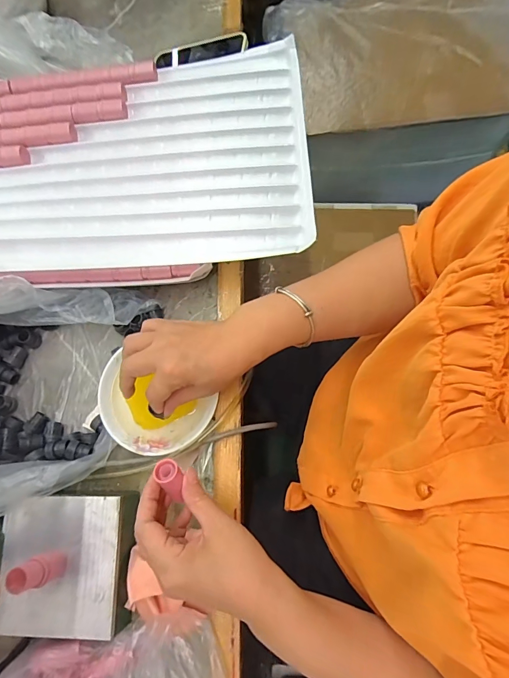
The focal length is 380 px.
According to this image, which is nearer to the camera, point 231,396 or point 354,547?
point 354,547

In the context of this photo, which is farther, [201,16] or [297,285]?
[201,16]

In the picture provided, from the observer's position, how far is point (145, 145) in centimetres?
48.8

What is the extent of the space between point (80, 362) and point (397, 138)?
0.801 m

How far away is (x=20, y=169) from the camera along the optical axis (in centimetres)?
47.8

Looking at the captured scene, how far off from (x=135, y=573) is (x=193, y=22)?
799 mm

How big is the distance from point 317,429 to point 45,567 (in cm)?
30.6

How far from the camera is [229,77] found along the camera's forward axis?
0.512 meters

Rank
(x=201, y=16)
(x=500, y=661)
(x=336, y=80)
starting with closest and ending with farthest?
1. (x=500, y=661)
2. (x=201, y=16)
3. (x=336, y=80)

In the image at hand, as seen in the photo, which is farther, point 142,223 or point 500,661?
point 142,223

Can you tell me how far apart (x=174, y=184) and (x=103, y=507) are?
37.1cm

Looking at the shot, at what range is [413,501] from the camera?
250 mm

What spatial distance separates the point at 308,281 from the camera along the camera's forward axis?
37.7 centimetres

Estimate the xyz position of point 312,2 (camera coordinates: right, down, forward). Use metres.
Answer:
(0.129, -0.772, 0.916)

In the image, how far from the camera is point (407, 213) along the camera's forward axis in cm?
93.0

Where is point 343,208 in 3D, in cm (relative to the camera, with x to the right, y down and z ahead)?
(20.5, -30.5, 92.7)

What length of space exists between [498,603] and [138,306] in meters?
0.391

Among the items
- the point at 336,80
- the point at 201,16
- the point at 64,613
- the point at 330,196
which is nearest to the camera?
the point at 64,613

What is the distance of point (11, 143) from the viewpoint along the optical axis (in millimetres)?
483

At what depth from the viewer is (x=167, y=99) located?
510 millimetres

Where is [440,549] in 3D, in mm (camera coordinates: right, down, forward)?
(101, 116, 215)

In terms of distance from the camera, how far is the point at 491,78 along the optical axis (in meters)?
0.831

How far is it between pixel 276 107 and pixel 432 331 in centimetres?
39.0
